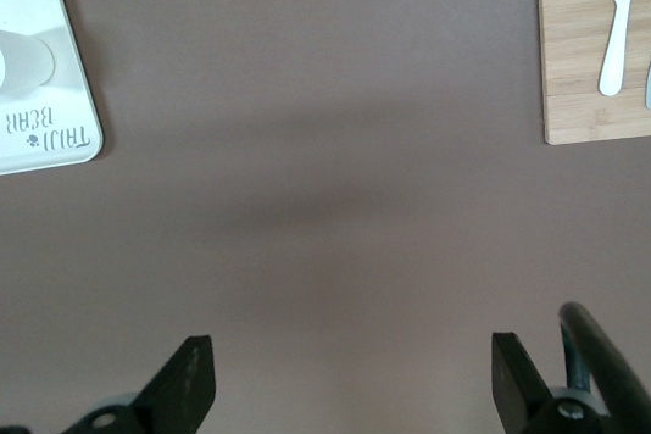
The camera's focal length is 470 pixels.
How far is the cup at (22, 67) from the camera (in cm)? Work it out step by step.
Physical span ≈ 5.9 cm
Endpoints: (22, 35), (22, 89)
Span in the image = 89 - 35 = 54 px
Distance from the camera = focal length · physical span / span in the image = 470 · 5.9 / 54 = 51.4 cm
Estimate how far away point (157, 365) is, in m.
0.643
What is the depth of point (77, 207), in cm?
59.9
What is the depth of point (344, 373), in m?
0.626
